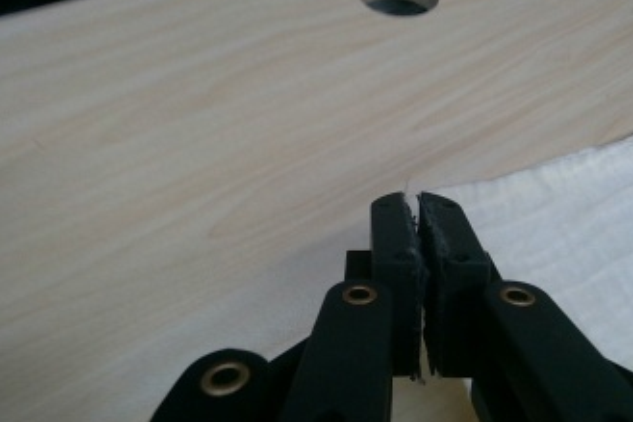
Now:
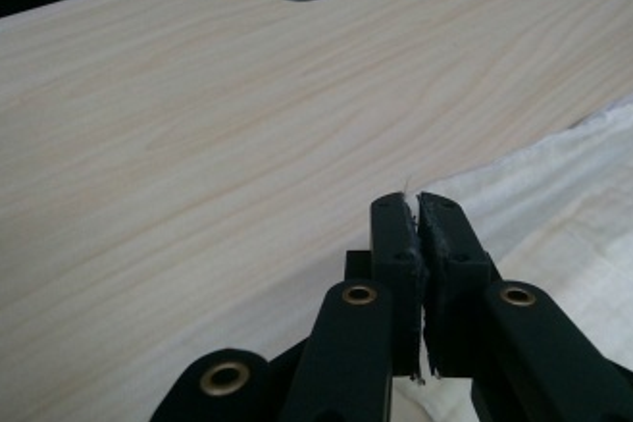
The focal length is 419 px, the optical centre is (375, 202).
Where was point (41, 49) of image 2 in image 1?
[65, 65]
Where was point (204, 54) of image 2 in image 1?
[280, 88]
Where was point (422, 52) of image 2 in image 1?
[566, 105]
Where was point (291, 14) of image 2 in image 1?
[389, 35]
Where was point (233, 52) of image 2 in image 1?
[318, 87]
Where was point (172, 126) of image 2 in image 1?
[243, 199]
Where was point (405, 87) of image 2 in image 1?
[552, 158]
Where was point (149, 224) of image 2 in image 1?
hidden
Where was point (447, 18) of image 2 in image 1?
[589, 54]
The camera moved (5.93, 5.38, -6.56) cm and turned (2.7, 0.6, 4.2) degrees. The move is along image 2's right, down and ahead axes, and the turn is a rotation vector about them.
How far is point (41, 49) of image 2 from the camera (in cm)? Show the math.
Match in image 1: (65, 65)
Lens distortion: small
Without the rotation = (65, 65) rotated by (-2.7, -0.6, -4.2) degrees = (54, 108)
Parallax in y = 108 - 49 = 59 px
Pixels from centre = 108 - 202 = -94 px
Depth = (focal length * move down - pixels from centre * move ahead) / parallax = (419 * 5.38 - (-94) * (-6.56)) / 59 = (2254.22 - 616.64) / 59 = 1637.58 / 59 = 27.8 cm
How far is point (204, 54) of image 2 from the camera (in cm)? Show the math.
Match in image 1: (280, 88)
Lens distortion: small
Without the rotation = (280, 88) rotated by (-2.7, -0.6, -4.2) degrees = (269, 116)
Parallax in x = 269 - 204 = 65 px
Pixels from centre = 269 - 375 = -106 px
Depth = (focal length * move right - pixels from centre * move ahead) / parallax = (419 * 5.93 - (-106) * (-6.56)) / 65 = (2484.67 - 695.36) / 65 = 1789.31 / 65 = 27.5 cm
